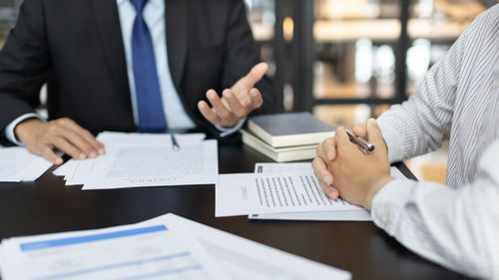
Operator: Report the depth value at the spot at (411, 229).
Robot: 37.6 inches.
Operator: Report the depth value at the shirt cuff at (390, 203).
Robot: 38.9 inches.
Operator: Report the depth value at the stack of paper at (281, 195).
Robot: 43.3 inches.
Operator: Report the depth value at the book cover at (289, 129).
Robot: 54.3 inches.
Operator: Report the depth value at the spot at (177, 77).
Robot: 66.6 inches.
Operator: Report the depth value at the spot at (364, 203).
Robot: 41.2 inches.
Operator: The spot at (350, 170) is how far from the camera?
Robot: 43.1 inches.
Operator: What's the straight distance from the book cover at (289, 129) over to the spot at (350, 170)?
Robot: 12.1 inches.
